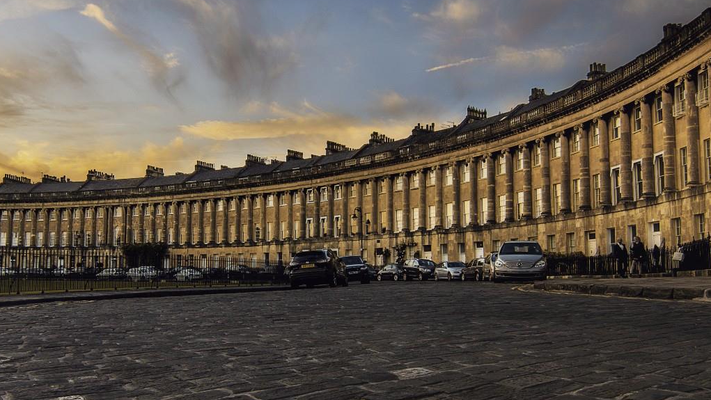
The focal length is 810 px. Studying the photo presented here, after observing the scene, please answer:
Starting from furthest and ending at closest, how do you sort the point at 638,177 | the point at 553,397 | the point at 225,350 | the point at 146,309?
the point at 638,177, the point at 146,309, the point at 225,350, the point at 553,397

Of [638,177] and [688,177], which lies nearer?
[688,177]

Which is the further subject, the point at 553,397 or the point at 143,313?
the point at 143,313

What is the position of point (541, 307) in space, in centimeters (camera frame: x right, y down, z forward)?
(349, 203, 1581)

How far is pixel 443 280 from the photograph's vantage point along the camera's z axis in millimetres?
52947

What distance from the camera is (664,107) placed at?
143ft

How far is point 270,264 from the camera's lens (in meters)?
71.2

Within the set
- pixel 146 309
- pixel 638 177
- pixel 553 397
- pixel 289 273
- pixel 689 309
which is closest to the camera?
pixel 553 397

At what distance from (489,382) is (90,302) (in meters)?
18.3

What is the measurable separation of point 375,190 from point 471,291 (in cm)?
5318

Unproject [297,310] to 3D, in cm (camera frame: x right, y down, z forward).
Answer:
(-120, 222, 1636)

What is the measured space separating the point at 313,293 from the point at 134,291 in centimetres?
743

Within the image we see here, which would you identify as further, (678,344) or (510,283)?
(510,283)

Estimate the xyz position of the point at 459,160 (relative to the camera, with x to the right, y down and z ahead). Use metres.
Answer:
(8.67, -3.41, 69.11)

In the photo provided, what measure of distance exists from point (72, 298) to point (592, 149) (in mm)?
38158

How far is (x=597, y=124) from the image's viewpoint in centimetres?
5175

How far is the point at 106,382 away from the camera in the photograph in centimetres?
640

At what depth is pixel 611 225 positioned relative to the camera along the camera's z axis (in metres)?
49.3

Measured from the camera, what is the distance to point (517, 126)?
200ft

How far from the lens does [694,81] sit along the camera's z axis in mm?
40467

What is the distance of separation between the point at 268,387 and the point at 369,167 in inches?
2914

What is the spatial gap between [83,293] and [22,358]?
1810 centimetres

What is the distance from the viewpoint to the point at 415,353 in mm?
8107
